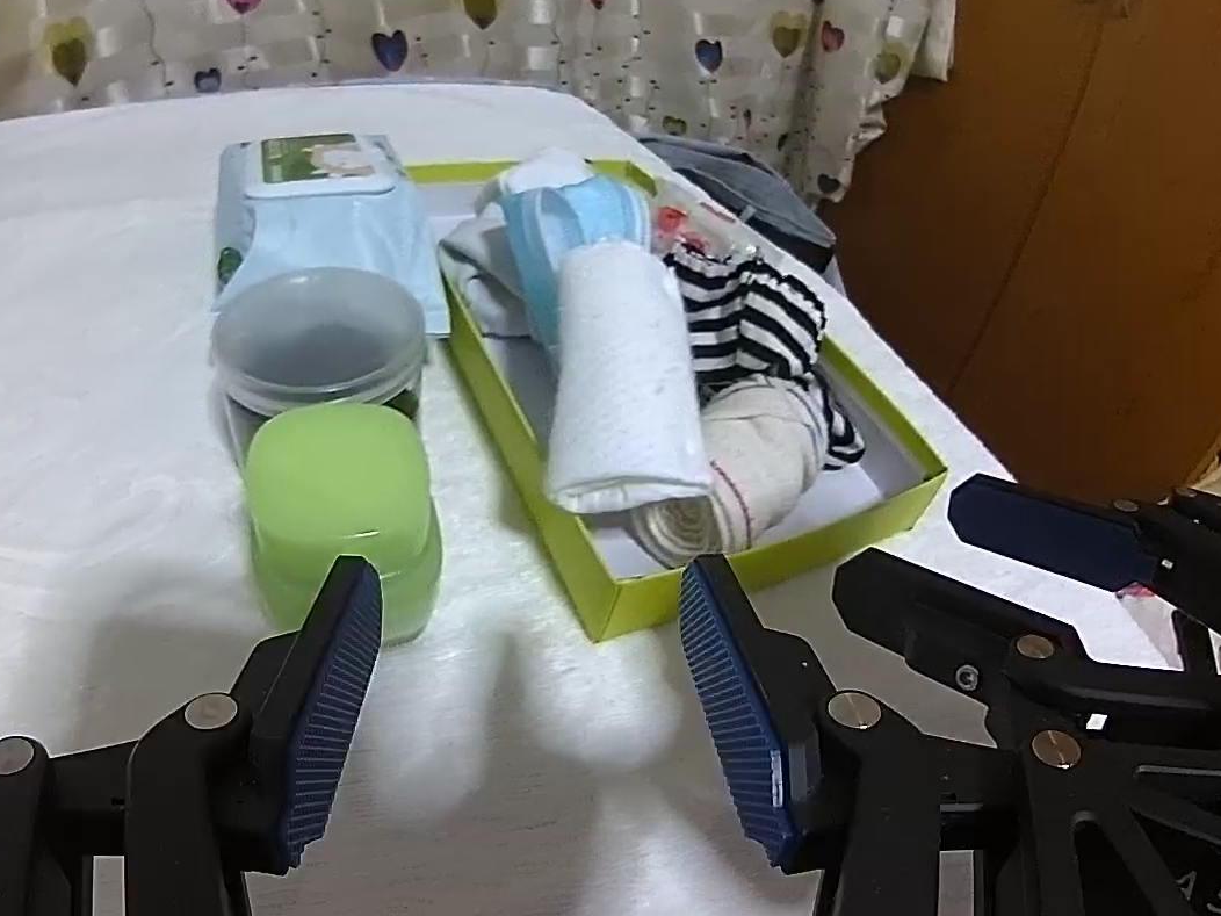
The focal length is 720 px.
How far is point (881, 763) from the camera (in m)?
0.065
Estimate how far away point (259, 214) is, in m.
0.258
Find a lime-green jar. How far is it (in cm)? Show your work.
Position in the image: (344, 504)
Opposite edges: (248, 537), (436, 515)
Span in the image = √((436 − 248)² + (537 − 515)²) = 189 px
True span ≈ 4.8 cm
Depth = focal length × true span / span in the image = 720 × 4.8 / 189 = 18.3 cm
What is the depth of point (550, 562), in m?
0.232
